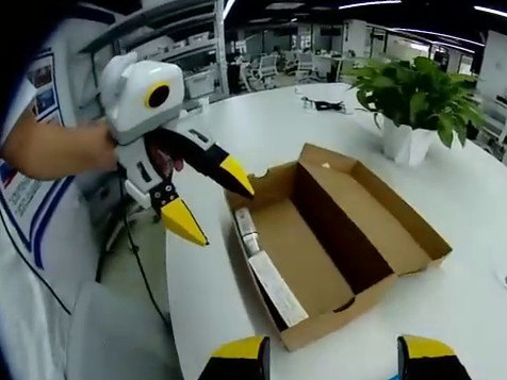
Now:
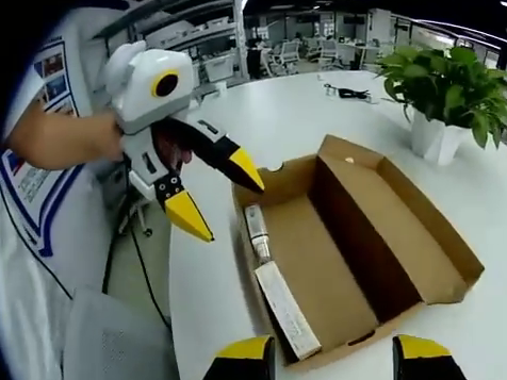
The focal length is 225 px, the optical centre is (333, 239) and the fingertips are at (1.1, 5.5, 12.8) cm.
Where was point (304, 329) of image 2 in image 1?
[294, 304]
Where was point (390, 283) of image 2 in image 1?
[366, 264]
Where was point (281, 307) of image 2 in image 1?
[273, 288]
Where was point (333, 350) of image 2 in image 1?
[319, 316]
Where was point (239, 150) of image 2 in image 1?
[228, 157]
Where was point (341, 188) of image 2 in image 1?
[320, 190]
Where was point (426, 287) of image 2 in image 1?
[398, 265]
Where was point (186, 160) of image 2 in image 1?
[178, 168]
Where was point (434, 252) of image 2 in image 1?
[404, 238]
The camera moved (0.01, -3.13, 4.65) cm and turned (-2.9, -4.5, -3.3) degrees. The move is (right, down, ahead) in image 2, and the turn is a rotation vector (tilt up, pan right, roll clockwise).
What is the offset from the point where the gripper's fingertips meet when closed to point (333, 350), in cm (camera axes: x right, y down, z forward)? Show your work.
In image 1: (319, 316)
Lens distortion: too large to triangulate
Estimated depth ≈ 18.1 cm
Right of the camera ≈ 0.0 cm
Down from the camera ≈ 9.8 cm
From the fingertips = (right, down, depth) − fingertips = (0.0, 9.8, 18.1) − (1.1, 5.5, 12.8) = (-1.1, 4.3, 5.3) cm
Would the fingertips close on that exact spot? no
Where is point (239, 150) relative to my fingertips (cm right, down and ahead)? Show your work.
In image 1: (228, 157)
Lens distortion: too large to triangulate
Estimated depth ≈ 18.9 cm
Right of the camera ≈ -9.0 cm
Down from the camera ≈ -8.5 cm
From the fingertips = (right, down, depth) − fingertips = (-9.0, -8.5, 18.9) − (1.1, 5.5, 12.8) = (-10.1, -14.0, 6.1) cm
Would the fingertips close on that exact spot? no
